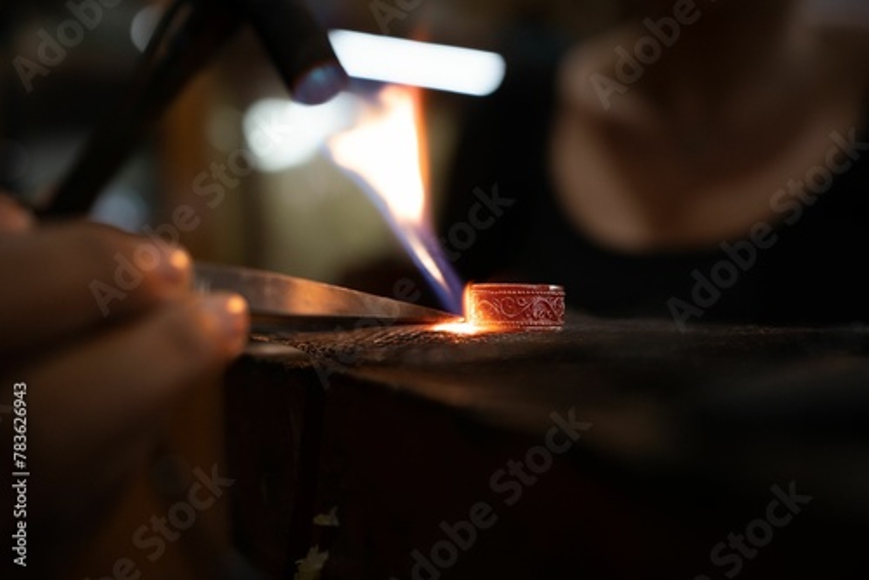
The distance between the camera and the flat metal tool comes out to 215 millimeters.
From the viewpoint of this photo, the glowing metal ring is 234 millimeters away.
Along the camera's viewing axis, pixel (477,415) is 161 millimeters out.
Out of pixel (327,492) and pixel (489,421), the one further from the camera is pixel (327,492).
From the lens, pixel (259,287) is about 210 millimeters away.
